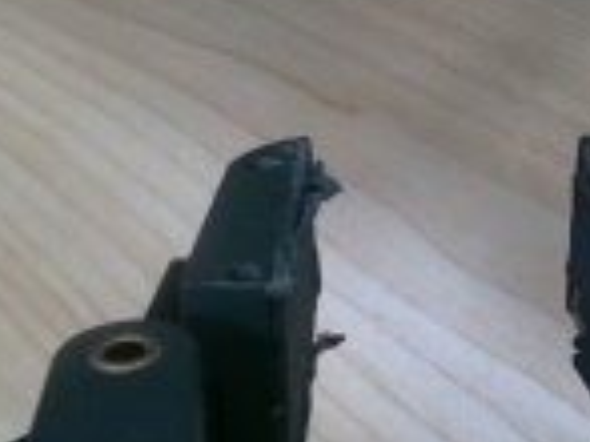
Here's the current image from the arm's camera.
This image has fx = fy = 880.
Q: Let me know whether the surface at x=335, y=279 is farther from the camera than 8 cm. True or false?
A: True.
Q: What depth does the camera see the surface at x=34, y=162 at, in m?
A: 0.216 m.
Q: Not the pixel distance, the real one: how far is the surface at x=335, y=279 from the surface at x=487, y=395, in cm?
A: 3.9 cm.
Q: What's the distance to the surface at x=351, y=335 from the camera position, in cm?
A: 17.0 cm.
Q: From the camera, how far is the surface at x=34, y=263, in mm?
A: 201 mm.
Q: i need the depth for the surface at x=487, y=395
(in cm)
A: 15.7 cm.
